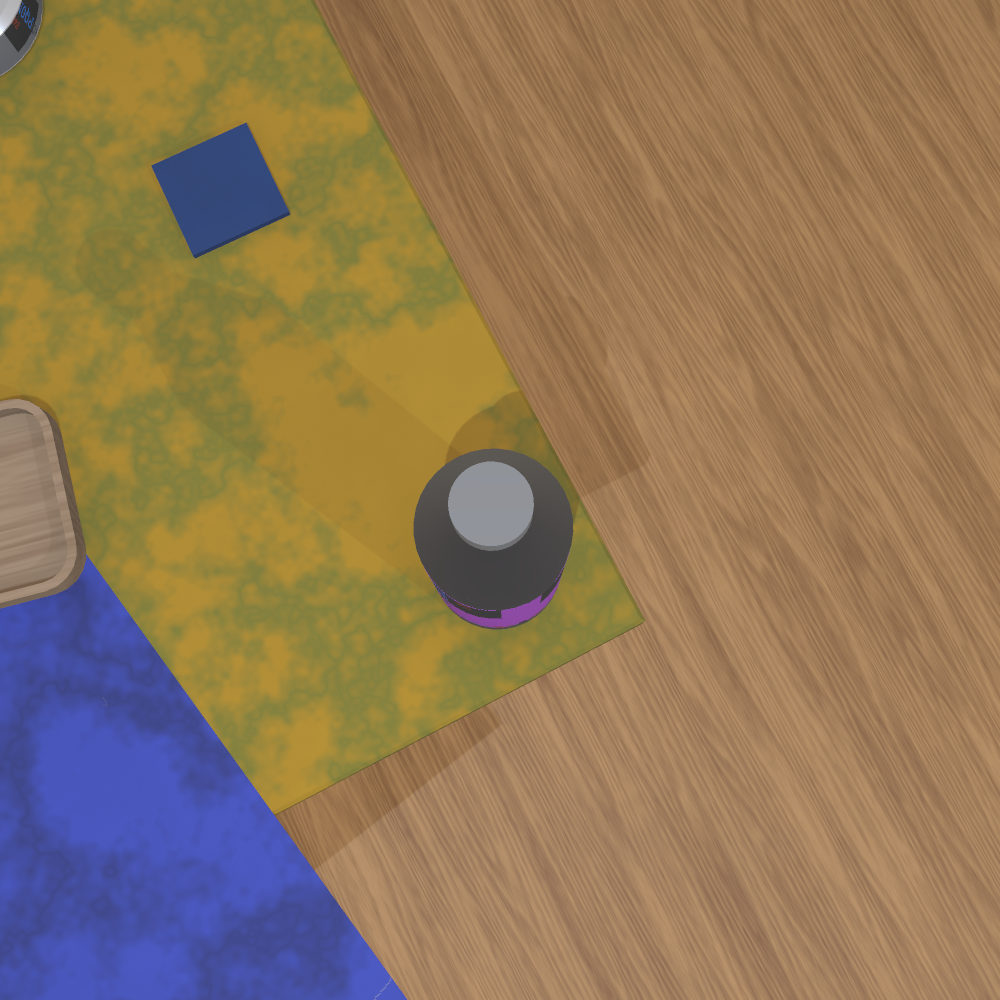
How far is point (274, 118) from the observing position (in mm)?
695

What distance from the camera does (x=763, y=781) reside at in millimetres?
1417

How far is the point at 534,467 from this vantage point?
1.716ft

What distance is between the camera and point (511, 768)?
55.96 inches

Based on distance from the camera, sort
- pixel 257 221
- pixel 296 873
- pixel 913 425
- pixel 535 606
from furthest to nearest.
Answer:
pixel 913 425
pixel 257 221
pixel 296 873
pixel 535 606

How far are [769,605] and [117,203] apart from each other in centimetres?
93.8

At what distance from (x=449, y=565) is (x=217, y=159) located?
294 mm

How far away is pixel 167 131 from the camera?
0.69 m

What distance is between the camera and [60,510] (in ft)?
2.12

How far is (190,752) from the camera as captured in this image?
2.110 ft

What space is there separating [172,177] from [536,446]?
231 millimetres

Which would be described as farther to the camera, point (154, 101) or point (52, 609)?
point (154, 101)

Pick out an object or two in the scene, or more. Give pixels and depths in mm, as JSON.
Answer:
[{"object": "tile", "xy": [220, 190], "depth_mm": 684}]

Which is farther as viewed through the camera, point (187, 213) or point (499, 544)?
point (187, 213)

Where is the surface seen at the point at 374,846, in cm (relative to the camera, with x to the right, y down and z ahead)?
(-13.1, 36.2, 141.0)

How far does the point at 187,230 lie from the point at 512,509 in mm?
300

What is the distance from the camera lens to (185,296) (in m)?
0.68

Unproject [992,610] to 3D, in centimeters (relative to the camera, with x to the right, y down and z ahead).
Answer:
(52.7, 11.8, 144.3)
